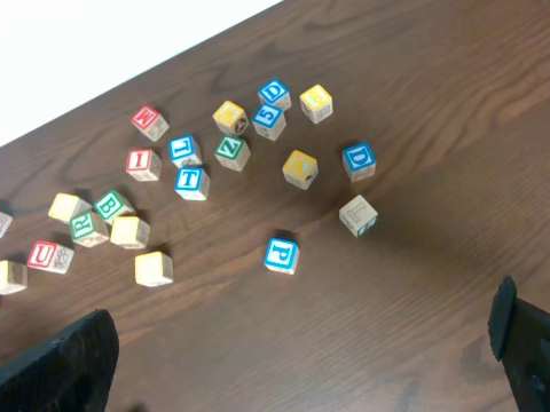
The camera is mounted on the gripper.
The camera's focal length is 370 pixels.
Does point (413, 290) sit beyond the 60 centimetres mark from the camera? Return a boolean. false
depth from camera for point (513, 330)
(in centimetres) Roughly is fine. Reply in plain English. Point (513, 330) appears at a camera distance of 8 centimetres.
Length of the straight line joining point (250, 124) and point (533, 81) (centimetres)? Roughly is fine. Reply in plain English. From point (250, 124) to point (533, 81) it is 37 centimetres.
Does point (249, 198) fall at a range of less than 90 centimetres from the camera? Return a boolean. true
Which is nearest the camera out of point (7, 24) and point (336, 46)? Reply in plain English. Of point (7, 24) and point (336, 46), the shallower in depth is point (7, 24).
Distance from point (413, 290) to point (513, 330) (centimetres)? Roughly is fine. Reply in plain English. The estimated distance from point (413, 290) to point (513, 330) is 32 centimetres.
